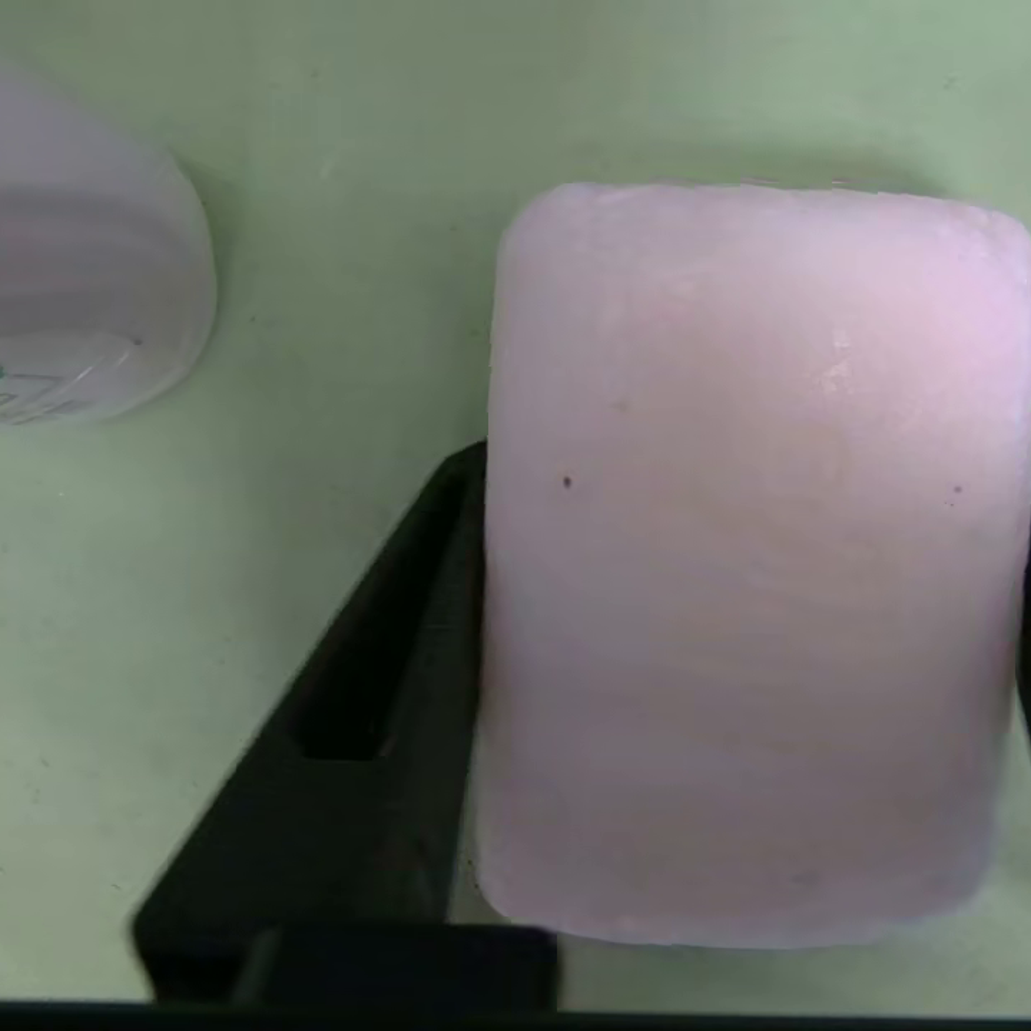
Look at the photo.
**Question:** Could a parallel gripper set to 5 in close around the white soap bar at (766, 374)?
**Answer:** Yes

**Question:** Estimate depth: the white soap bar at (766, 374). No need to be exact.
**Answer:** Somewhere near 10 cm.

